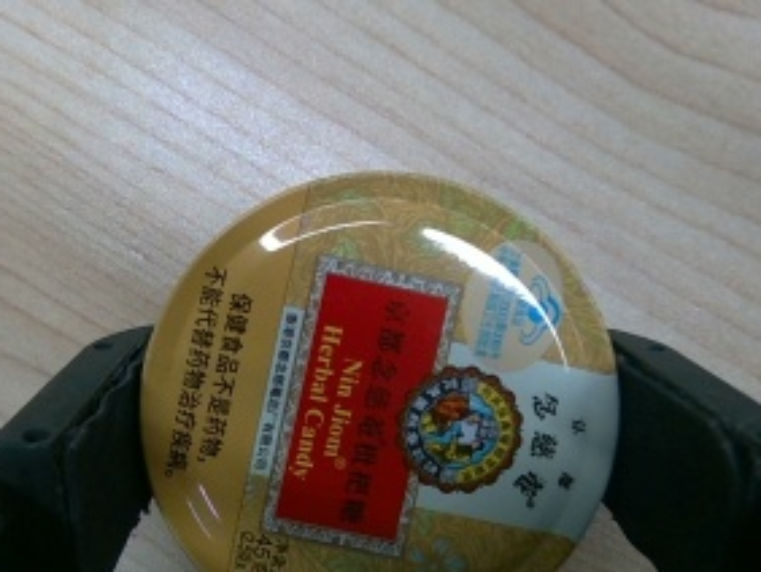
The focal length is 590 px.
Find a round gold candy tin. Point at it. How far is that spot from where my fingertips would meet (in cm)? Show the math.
Where the fingertips would meet: pixel (366, 368), depth ≈ 11.2 cm
Round gold candy tin: pixel (381, 392), depth ≈ 7.5 cm
Forward = object depth − fingertip depth = 7.5 − 11.2 = -3.7 cm
Right of the fingertips ≈ -0.1 cm
Down from the fingertips ≈ 0.0 cm
Total distance = √(forward² + right² + down²) = √((-3.7)² + (-0.1)² + 0.0²) = 3.7 cm
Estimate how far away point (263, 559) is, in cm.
7.7
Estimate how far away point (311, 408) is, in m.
0.075
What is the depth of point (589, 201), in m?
0.109
